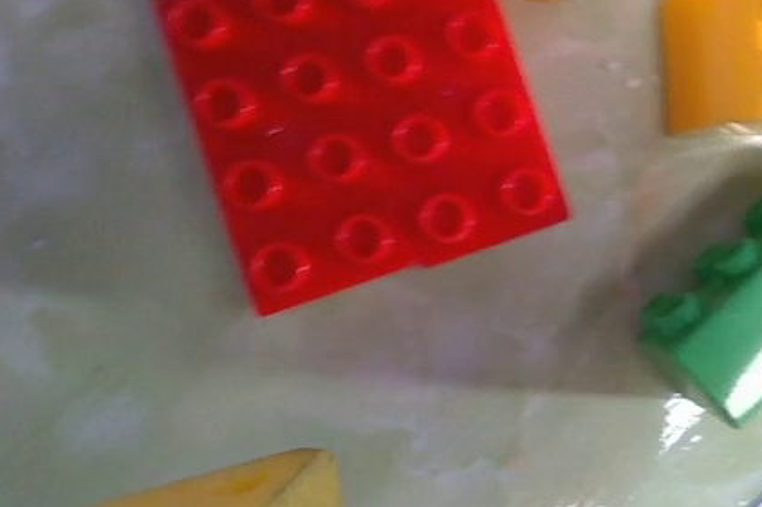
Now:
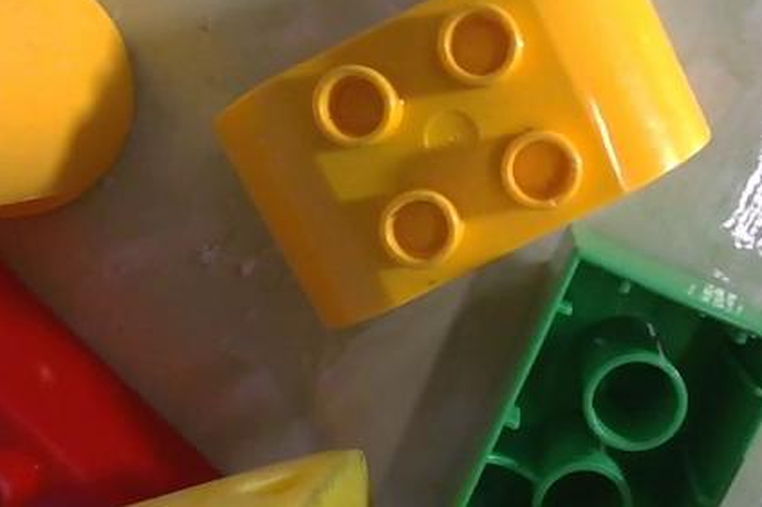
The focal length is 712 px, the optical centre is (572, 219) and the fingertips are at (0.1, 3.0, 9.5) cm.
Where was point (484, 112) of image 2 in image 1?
out of view
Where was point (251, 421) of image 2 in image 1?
[590, 180]
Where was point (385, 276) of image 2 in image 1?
out of view
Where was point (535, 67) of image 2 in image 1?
out of view
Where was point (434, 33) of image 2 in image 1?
out of view
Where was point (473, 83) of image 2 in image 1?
out of view
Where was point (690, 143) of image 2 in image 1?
out of view
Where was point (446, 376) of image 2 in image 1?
[715, 207]
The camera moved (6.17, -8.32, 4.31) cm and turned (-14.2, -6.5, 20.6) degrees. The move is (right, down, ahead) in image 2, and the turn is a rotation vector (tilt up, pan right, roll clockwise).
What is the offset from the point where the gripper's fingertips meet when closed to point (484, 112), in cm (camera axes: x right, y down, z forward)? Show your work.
Match in image 1: out of view, so can't triangulate
Depth by eye ≈ 8.4 cm
Right of the camera = (x − centre x) × depth ÷ focal length = (484 − 572) × 8.4 ÷ 712 = -1.0 cm
Down from the camera = (y − centre y) × depth ÷ focal length = (112 − 219) × 8.4 ÷ 712 = -1.3 cm
From the fingertips = (right, down, depth) − fingertips = (-1.0, -1.3, 8.4) − (0.1, 3.0, 9.5) = (-1.1, -4.3, -1.1) cm
Between the fingers? no
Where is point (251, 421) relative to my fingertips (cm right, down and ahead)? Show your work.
Match in image 1: (590, 180)
Lens distortion: small
Without the rotation = (590, 180) rotated by (14.2, 6.5, -20.6) degrees = (624, -20)
Parallax in y = -20 − 421 = -441 px
Pixels from centre = -20 − 219 = -239 px
Depth = (focal length × move down − pixels from centre × move ahead) ÷ parallax = (712 × (-8.32) − (-239) × 4.31) ÷ (-441) = (-5923.84 − (-1030.09)) ÷ (-441) = -4893.75 ÷ (-441) = 11.1 cm
Right of the camera = (x − centre x) × depth ÷ focal length = (251 − 572) × 11.1 ÷ 712 = -5.0 cm
Down from the camera = (y − centre y) × depth ÷ focal length = (421 − 219) × 11.1 ÷ 712 = 3.1 cm
From the fingertips = (right, down, depth) − fingertips = (-5.0, 3.1, 11.1) − (0.1, 3.0, 9.5) = (-5.1, 0.1, 1.6) cm
Between the fingers? no
